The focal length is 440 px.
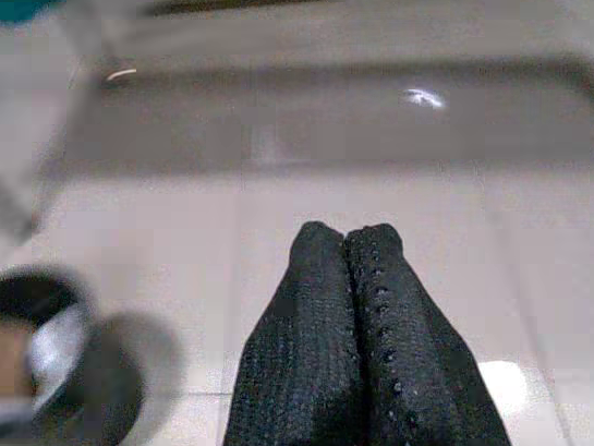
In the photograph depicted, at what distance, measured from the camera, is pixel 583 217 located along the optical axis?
0.886 meters

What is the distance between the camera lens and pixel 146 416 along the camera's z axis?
77.3 cm

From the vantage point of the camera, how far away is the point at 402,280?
0.071 m

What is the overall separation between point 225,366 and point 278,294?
2.582 ft

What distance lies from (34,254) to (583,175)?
1233 millimetres

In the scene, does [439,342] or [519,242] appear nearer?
[439,342]

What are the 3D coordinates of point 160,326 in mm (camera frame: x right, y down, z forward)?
(-263, 199, 867)

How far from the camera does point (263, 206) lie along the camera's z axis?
3.297ft

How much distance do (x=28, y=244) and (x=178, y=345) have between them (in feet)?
1.547

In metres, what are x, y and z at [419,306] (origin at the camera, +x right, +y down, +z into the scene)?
(0.018, 0.013, 0.066)

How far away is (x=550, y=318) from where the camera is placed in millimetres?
784

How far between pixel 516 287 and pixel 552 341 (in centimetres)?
11.1

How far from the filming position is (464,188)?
0.965 meters

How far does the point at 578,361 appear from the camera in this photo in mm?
738

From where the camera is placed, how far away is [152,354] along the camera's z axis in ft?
2.743

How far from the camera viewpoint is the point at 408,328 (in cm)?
6.2

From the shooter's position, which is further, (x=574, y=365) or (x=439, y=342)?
(x=574, y=365)

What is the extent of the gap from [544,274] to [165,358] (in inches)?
28.80

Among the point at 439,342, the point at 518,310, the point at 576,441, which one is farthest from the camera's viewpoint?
the point at 518,310

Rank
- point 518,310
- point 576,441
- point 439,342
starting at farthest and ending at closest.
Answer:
point 518,310 > point 576,441 > point 439,342

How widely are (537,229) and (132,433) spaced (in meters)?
0.847

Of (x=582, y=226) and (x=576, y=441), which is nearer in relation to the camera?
(x=576, y=441)

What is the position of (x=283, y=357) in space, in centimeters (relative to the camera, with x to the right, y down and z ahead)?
(-0.2, 1.7, 5.8)
